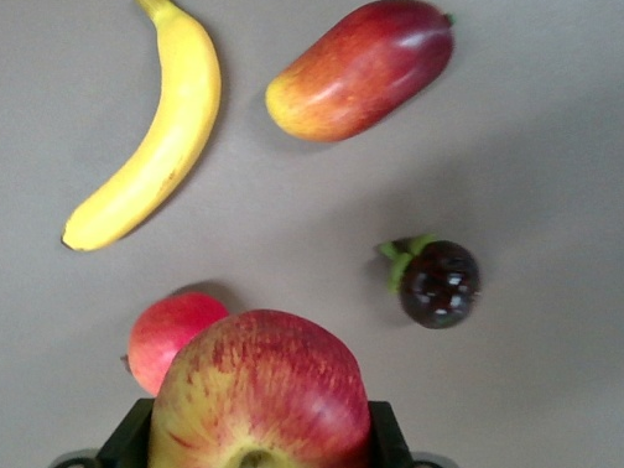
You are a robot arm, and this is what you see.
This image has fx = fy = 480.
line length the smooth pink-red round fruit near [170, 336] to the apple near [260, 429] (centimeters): 20.7
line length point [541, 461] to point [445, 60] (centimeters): 34.0
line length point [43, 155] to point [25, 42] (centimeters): 7.9
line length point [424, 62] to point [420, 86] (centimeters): 1.5
